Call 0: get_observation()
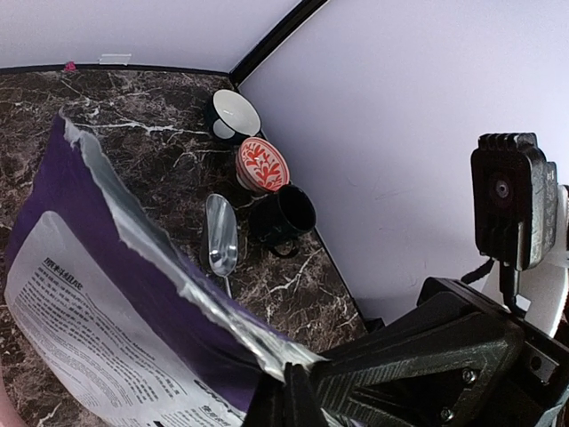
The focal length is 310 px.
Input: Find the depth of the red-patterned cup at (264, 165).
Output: 0.596 meters
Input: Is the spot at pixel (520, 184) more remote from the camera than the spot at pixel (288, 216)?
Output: no
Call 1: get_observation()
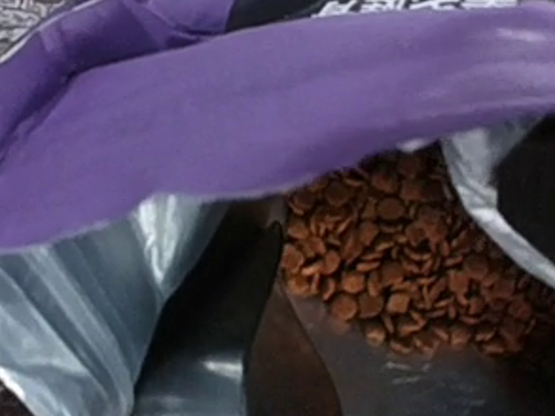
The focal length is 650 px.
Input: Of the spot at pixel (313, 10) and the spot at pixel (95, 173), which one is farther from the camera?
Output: the spot at pixel (313, 10)
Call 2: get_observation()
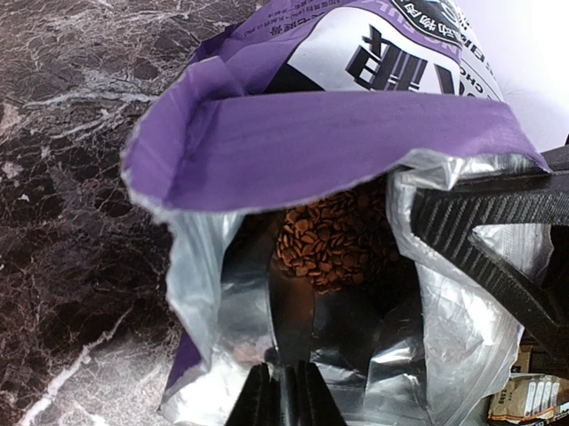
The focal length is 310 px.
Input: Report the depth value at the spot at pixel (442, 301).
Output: 0.101 meters
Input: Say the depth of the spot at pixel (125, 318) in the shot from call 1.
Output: 0.092 meters
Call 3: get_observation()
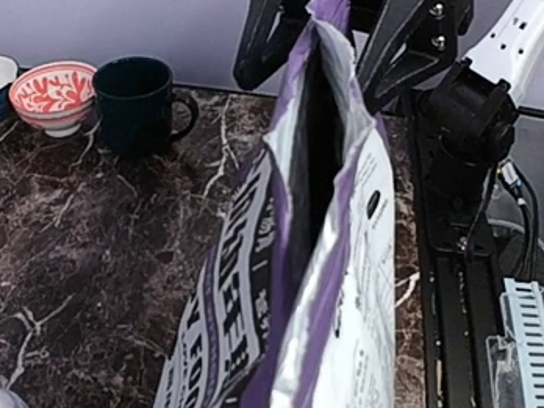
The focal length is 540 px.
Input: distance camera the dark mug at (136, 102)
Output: 0.535 meters
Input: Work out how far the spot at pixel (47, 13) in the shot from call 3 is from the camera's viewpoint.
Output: 0.733 meters
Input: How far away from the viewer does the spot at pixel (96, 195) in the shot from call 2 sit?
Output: 0.136 meters
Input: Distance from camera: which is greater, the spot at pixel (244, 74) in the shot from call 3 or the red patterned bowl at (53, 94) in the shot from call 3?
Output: the red patterned bowl at (53, 94) in the shot from call 3
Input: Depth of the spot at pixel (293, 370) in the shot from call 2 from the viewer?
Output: 0.083 meters
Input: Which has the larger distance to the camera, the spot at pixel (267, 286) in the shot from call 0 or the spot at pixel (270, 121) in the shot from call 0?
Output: the spot at pixel (270, 121) in the shot from call 0
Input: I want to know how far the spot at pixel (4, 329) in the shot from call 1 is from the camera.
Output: 0.075 meters
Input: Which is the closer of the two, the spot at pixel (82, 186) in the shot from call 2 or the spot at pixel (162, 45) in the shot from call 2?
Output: the spot at pixel (82, 186) in the shot from call 2
